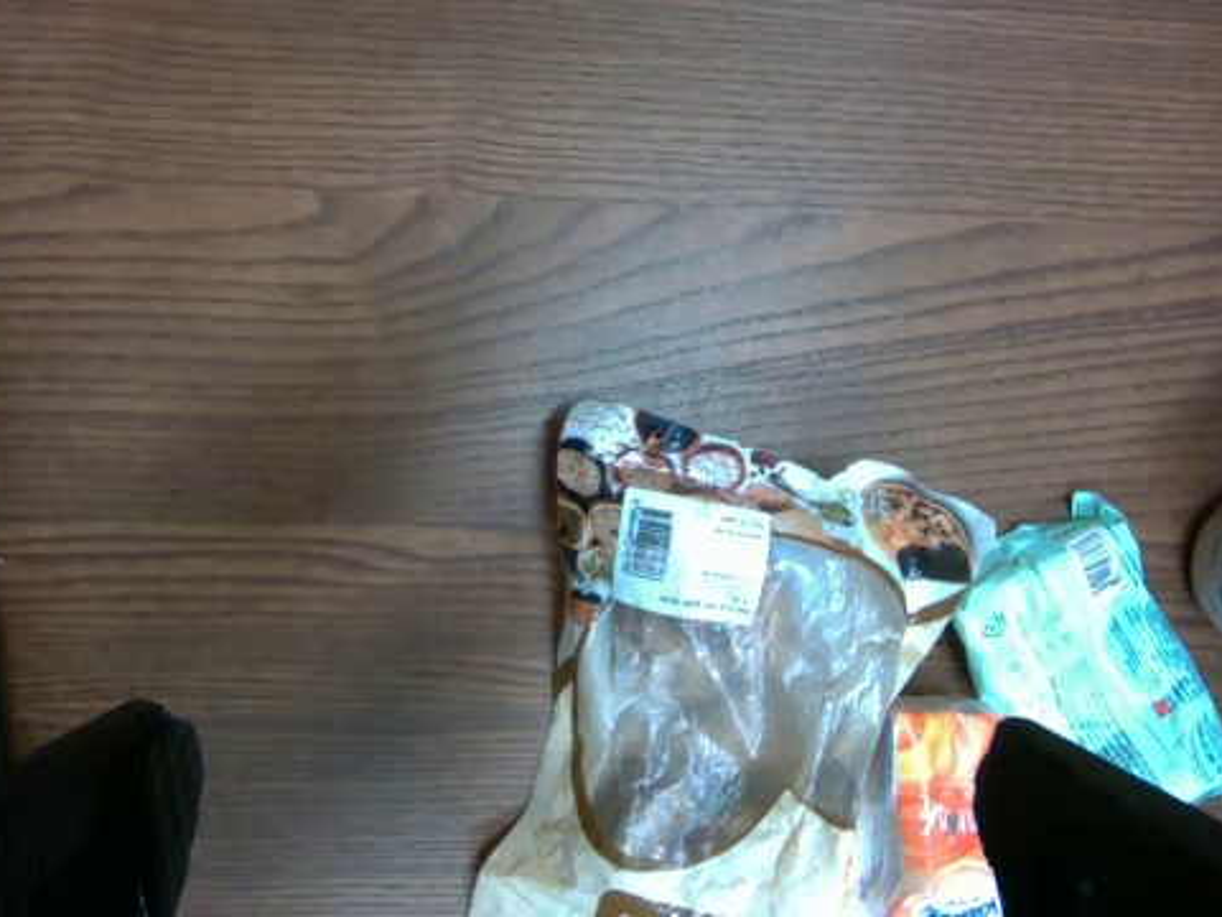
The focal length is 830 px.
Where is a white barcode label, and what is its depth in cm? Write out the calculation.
Pixel: (693, 543)
Endpoints: (620, 545), (765, 572)
Size in pixels = √((765 − 620)² + (572 − 545)²) = 147 px
Real size ≈ 4.8 cm
Depth = focal length × real size ÷ size in pixels = 830 × 4.8 ÷ 147 = 27.1 cm
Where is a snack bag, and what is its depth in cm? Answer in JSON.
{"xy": [757, 571], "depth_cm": 27.0}
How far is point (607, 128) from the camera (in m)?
0.31
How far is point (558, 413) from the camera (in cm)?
31.1
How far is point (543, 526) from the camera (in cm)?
31.2
